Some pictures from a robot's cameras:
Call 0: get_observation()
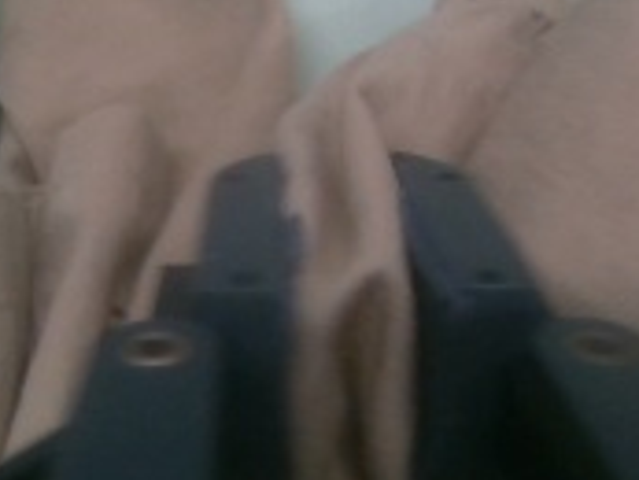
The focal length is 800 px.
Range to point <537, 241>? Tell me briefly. Roughly 0.099 m from the viewpoint.
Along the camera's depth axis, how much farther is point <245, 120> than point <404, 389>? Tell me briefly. 0.088 m more distance.
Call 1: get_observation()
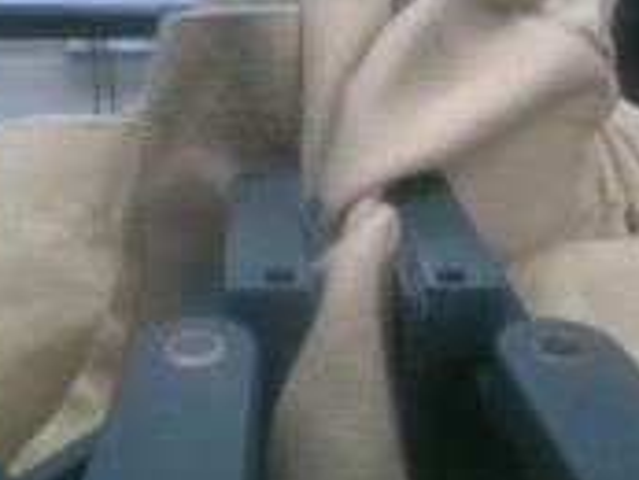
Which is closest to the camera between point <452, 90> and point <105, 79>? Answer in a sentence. The nearer one is point <452, 90>.
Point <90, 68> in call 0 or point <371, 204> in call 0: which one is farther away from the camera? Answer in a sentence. Point <90, 68> in call 0 is more distant.
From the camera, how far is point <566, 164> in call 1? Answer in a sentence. I'd say 0.132 m.
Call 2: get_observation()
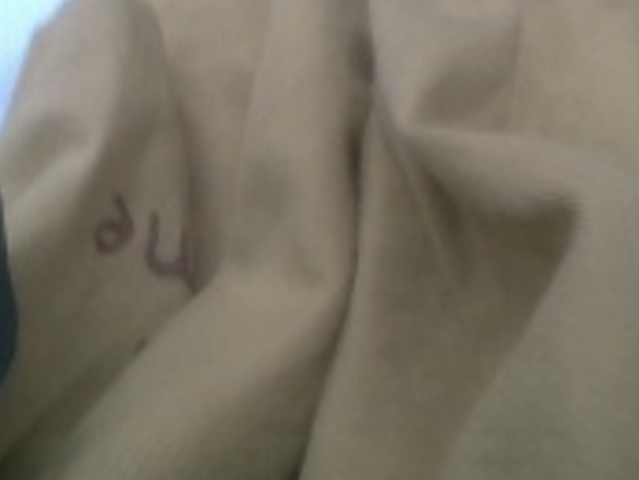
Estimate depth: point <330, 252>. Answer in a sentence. The camera is 0.090 m from point <330, 252>.
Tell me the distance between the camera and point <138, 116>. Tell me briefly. 0.105 m or so.
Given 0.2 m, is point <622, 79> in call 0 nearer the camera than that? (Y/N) Y
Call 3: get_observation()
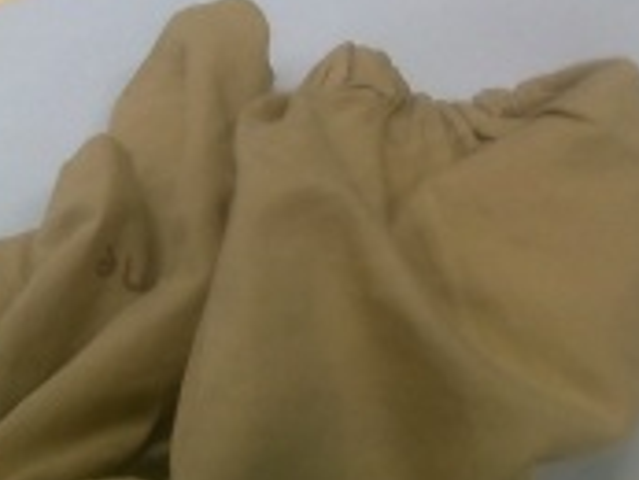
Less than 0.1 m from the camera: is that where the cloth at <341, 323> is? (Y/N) N
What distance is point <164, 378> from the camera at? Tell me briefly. 0.190 m, roughly.
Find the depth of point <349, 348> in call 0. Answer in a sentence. I'd say 0.082 m.
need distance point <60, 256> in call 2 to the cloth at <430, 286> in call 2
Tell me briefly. roughly 0.043 m
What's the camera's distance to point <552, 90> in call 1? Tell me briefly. Around 0.117 m.
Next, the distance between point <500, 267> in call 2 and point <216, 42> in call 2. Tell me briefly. Looks like 0.061 m.
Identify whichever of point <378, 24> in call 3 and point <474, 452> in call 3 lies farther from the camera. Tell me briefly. point <378, 24> in call 3
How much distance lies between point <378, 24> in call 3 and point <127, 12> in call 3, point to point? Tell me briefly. Looks like 0.111 m.
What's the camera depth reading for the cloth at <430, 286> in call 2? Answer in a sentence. I'd say 0.087 m.
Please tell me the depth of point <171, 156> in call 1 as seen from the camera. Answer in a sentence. Its depth is about 0.125 m.
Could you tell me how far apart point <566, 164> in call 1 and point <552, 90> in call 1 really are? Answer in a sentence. It comes to 0.018 m.
